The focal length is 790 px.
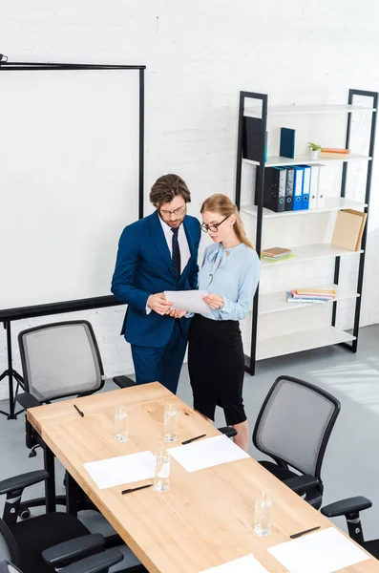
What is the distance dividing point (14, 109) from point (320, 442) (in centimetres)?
281

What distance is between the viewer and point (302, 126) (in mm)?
6250

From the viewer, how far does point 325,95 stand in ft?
20.7

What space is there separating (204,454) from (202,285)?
110 cm

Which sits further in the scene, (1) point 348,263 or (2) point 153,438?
(1) point 348,263

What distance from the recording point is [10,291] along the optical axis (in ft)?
17.2

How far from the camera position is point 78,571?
2758 millimetres

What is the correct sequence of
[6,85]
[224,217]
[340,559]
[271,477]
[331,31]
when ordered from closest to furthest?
[340,559]
[271,477]
[224,217]
[6,85]
[331,31]

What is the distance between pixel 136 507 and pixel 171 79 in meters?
3.46

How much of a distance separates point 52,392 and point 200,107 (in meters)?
2.51

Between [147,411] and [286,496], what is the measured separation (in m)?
0.94

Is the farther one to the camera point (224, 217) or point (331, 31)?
point (331, 31)

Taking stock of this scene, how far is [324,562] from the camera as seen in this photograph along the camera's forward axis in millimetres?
2725

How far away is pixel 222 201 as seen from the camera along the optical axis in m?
4.05

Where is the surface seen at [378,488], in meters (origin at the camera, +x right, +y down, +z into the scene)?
(1.11, 1.19, 4.63)

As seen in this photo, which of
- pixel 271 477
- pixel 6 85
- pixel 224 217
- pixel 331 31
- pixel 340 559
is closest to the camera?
pixel 340 559

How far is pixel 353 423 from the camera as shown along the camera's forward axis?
5418mm

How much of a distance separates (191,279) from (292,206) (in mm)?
1702

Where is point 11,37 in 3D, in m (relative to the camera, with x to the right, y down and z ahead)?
(-1.11, -1.55, 4.91)

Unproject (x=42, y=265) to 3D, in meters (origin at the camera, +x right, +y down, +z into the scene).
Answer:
(-0.99, -0.14, 5.30)

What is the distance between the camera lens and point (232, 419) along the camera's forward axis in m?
4.32

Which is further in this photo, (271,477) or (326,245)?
(326,245)

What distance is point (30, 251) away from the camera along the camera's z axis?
5230 millimetres
